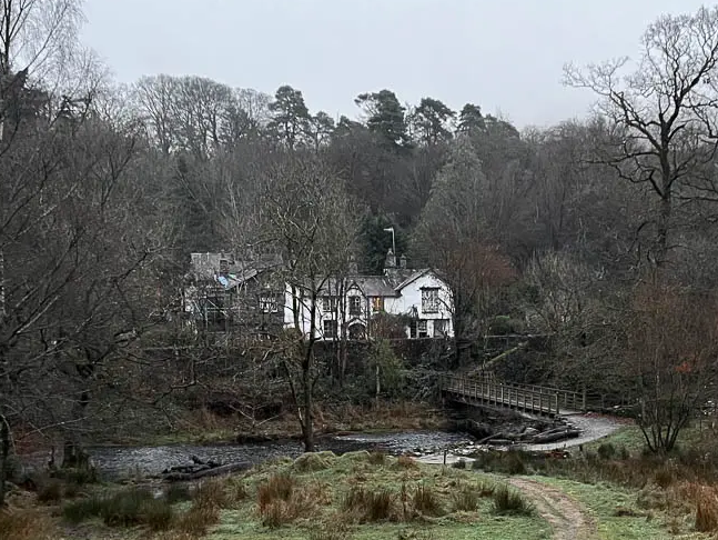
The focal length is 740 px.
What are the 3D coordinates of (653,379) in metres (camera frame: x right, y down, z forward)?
(8.64, 3.19, 20.96)

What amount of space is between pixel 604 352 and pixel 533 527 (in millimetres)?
22946

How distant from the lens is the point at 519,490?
14.3 m

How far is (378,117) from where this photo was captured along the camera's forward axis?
234ft

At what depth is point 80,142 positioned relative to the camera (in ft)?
60.2

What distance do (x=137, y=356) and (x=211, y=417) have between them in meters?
15.9

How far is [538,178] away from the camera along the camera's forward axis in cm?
6318

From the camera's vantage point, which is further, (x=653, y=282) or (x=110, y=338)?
(x=653, y=282)

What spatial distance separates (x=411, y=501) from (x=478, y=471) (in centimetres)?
637

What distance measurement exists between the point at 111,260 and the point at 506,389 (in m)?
23.8

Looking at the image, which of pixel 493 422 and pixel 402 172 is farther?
pixel 402 172

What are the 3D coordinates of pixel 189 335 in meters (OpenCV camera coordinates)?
(-7.12, 2.78, 32.11)

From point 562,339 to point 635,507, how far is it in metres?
26.7

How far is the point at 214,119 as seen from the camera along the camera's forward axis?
238 feet

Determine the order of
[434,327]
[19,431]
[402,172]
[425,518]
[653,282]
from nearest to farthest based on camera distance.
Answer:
1. [425,518]
2. [19,431]
3. [653,282]
4. [434,327]
5. [402,172]

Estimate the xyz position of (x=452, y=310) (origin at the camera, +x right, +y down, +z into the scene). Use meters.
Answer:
(5.95, 2.57, 46.81)

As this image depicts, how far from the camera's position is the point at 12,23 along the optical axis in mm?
14801

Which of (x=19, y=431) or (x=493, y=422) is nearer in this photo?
(x=19, y=431)

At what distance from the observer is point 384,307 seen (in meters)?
51.2

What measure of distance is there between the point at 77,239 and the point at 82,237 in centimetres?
124

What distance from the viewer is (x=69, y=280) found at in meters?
15.0

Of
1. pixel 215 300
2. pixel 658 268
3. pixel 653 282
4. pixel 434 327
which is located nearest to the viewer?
pixel 653 282

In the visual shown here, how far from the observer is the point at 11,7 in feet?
48.4
